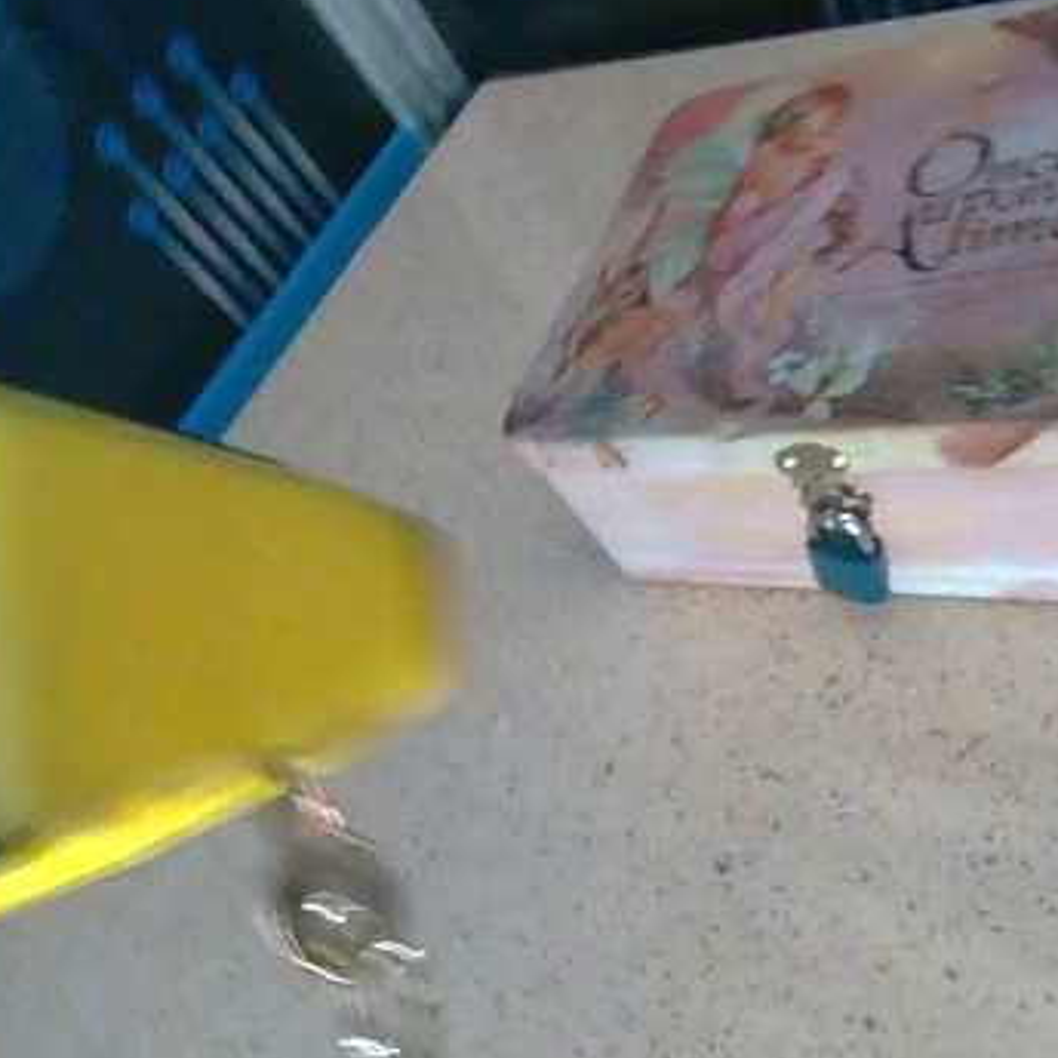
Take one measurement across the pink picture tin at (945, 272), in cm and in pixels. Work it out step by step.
Physical span ≈ 20.1 cm
Edge pixels: (929, 596), (959, 18)
Span in pixels = √((959 - 929)² + (596 - 18)²) = 579 px
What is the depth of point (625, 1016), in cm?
38.0
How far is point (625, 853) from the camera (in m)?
0.41
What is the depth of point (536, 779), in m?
0.45
